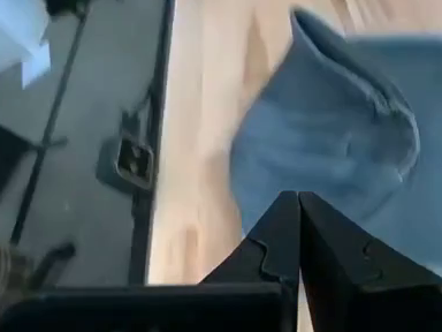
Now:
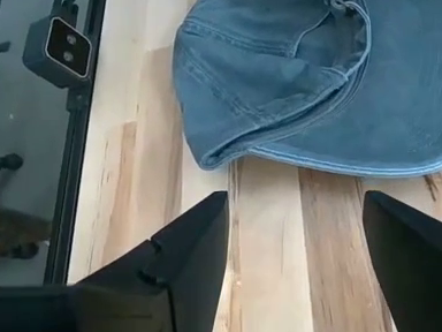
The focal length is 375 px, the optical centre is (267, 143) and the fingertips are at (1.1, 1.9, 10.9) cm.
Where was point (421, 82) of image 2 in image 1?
out of view
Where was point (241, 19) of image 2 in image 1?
[289, 123]
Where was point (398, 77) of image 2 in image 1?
out of view
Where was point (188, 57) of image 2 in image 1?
[244, 163]
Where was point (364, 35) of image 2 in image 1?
[412, 136]
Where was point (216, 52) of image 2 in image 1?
[270, 156]
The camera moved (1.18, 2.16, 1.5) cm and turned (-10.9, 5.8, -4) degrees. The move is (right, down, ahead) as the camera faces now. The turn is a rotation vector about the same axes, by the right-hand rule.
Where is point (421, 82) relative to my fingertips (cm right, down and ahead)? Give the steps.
Match in image 1: out of view, so can't triangulate
Depth ≈ 23.9 cm
Right of the camera = (x - centre x) × depth / focal length = (421 - 267) × 23.9 / 375 = 9.8 cm
Down from the camera = (y - centre y) × depth / focal length = (82 - 143) × 23.9 / 375 = -3.9 cm
From the fingertips = (right, down, depth) - fingertips = (9.8, -3.9, 23.9) - (1.1, 1.9, 10.9) = (8.7, -5.8, 13.0) cm
Between the fingers? no
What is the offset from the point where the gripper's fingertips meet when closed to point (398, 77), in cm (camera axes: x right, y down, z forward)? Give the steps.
Match in image 1: out of view, so can't triangulate
Depth ≈ 24.5 cm
Right of the camera = (x - centre x) × depth / focal length = (398 - 267) × 24.5 / 375 = 8.6 cm
Down from the camera = (y - centre y) × depth / focal length = (77 - 143) × 24.5 / 375 = -4.3 cm
From the fingertips = (right, down, depth) - fingertips = (8.6, -4.3, 24.5) - (1.1, 1.9, 10.9) = (7.5, -6.2, 13.6) cm
Between the fingers? no
